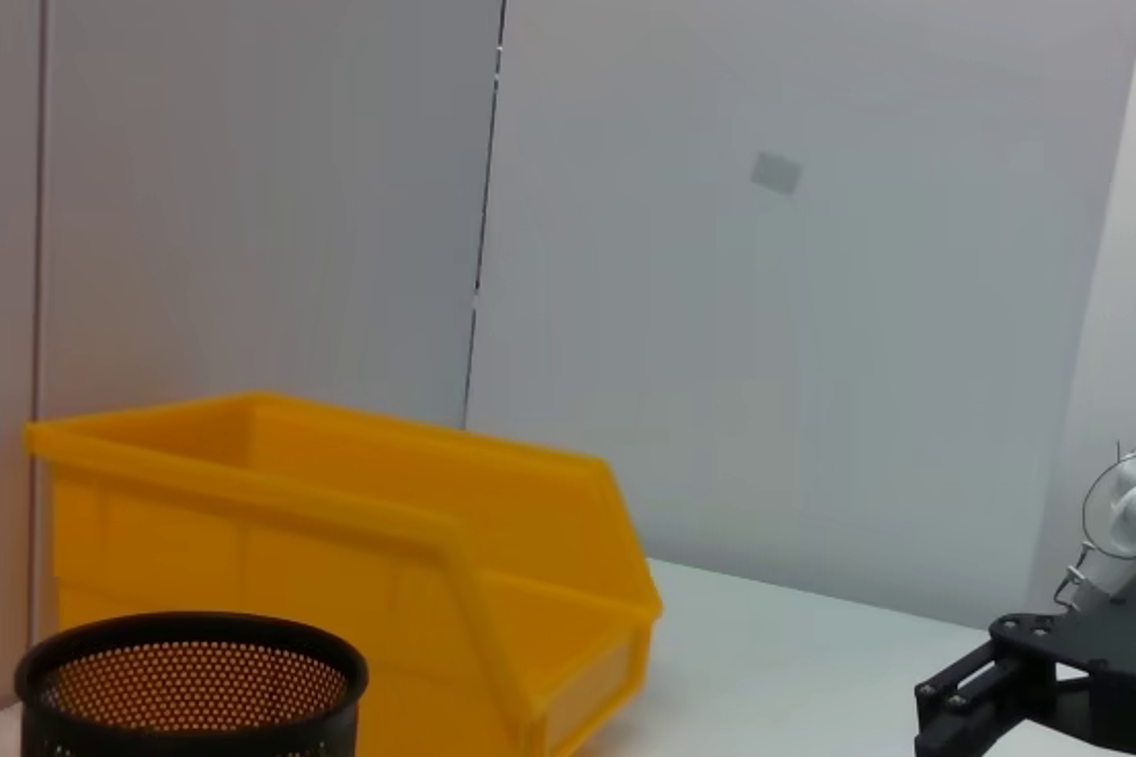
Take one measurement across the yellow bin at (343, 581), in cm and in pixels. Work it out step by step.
Physical size ≈ 24.0 cm
Edges: (48, 547), (645, 667)
Apparent size = √((645 − 48)² + (667 − 547)²) = 609 px
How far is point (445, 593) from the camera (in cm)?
42.6
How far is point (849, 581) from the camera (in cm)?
82.9
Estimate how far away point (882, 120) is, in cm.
76.8
